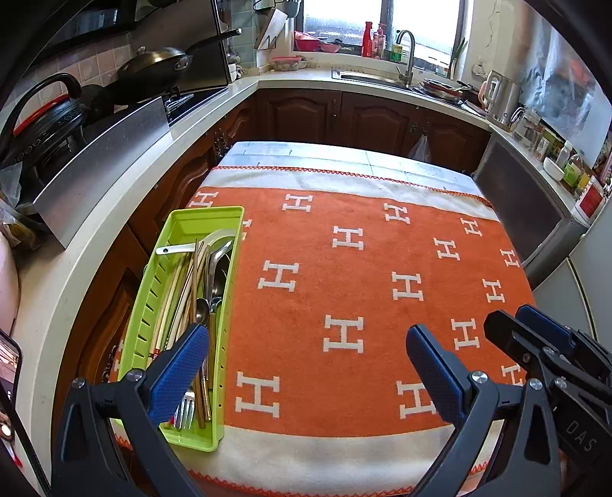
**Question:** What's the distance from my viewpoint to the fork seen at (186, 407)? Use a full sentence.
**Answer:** In this image, the depth of the fork seen at (186, 407) is roughly 0.191 meters.

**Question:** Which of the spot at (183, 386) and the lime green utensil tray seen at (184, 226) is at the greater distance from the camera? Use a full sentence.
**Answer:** Comparing the spot at (183, 386) with the lime green utensil tray seen at (184, 226), the object at greater depth is the lime green utensil tray seen at (184, 226).

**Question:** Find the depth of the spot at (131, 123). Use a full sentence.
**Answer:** Seen from the camera, the spot at (131, 123) lies at a depth of 0.283 meters.

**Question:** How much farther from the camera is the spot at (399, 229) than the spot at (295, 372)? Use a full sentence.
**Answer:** Along the viewing axis, the spot at (399, 229) lies beyond the spot at (295, 372) by 0.135 meters.

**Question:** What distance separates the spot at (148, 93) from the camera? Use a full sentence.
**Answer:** As far as I can tell, the spot at (148, 93) is 0.451 meters from the camera.

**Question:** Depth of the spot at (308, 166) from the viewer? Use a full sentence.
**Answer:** The estimated depth of the spot at (308, 166) from the camera is 0.473 meters.

